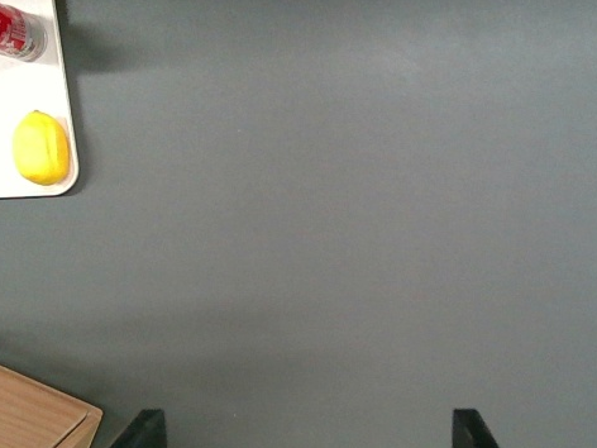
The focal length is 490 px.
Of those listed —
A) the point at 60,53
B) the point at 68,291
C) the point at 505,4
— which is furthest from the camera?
the point at 68,291

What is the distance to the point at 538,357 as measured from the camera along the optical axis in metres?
0.599

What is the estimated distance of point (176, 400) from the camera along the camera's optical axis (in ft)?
2.093

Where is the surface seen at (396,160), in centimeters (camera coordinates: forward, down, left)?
(57.8, -7.6, -11.7)

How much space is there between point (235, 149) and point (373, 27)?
21.1 centimetres

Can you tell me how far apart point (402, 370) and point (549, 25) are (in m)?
0.447

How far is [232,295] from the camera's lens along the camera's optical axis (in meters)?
0.613

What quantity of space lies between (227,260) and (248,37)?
261mm

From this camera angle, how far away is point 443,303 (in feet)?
1.961

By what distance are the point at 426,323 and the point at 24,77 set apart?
560 millimetres

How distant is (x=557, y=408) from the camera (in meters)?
0.607

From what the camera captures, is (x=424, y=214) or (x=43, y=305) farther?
(x=43, y=305)

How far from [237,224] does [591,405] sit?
52.0 centimetres

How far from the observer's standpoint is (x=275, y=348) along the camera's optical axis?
620mm

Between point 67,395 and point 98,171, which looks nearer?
point 98,171

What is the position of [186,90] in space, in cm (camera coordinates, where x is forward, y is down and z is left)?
(58.3, -15.4, 12.8)

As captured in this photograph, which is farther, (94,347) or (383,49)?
(94,347)

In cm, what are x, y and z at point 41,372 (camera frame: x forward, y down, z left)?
(64.5, 19.4, 33.4)

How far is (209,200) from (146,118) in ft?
0.390

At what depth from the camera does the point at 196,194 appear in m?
0.599

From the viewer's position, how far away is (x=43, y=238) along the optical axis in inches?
24.38

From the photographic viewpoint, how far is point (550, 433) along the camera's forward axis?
0.612 m

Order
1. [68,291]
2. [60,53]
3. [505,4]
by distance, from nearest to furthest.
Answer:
[505,4]
[60,53]
[68,291]
